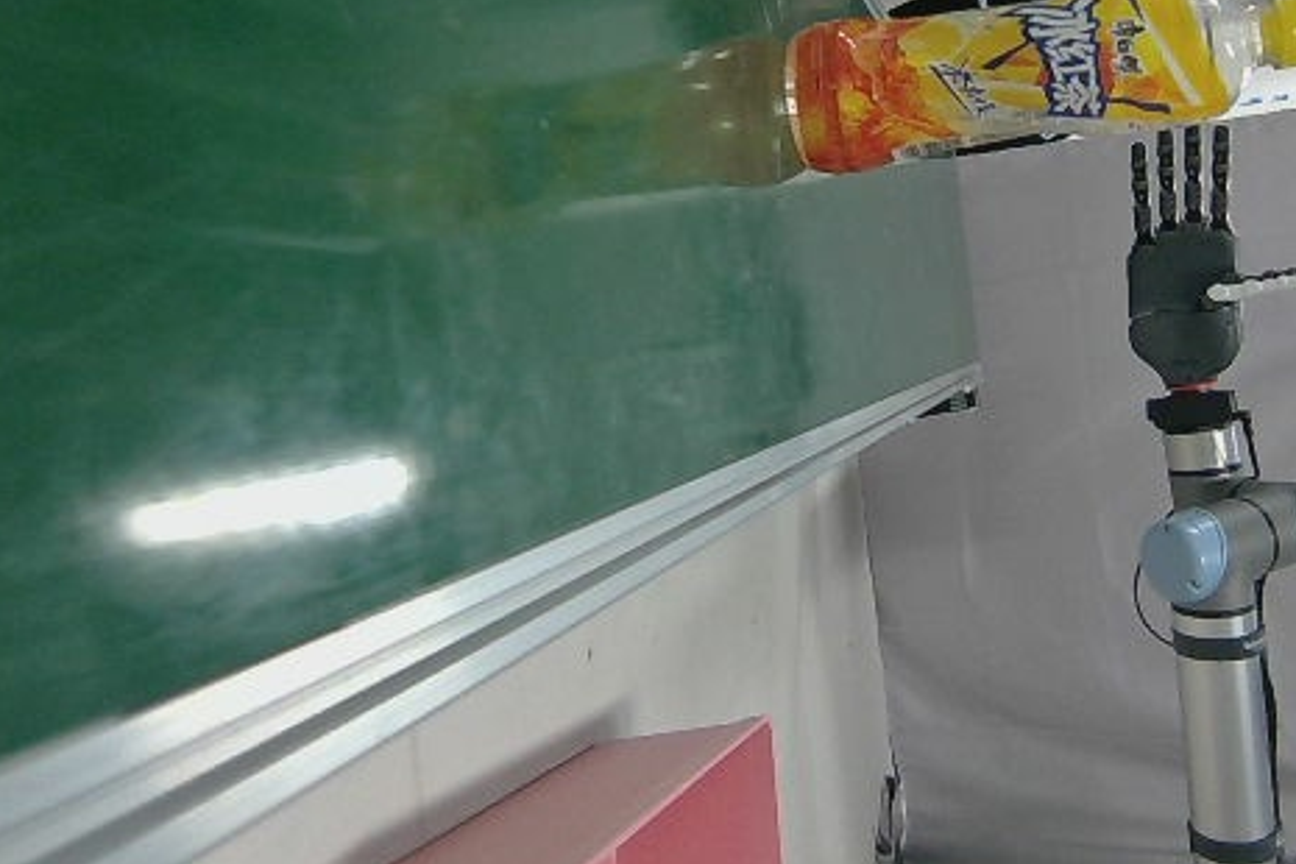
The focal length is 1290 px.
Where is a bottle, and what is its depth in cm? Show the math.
Location: (1054, 85)
Endpoints: (1046, 0), (1065, 132)
Span in the image = √((1065 − 1046)² + (132 − 0)²) = 133 px
Actual span ≈ 5.6 cm
Depth = focal length × actual span ÷ span in the image = 1290 × 5.6 ÷ 133 = 54.3 cm
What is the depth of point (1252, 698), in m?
1.142
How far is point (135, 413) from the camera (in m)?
0.148
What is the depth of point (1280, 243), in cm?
160.5
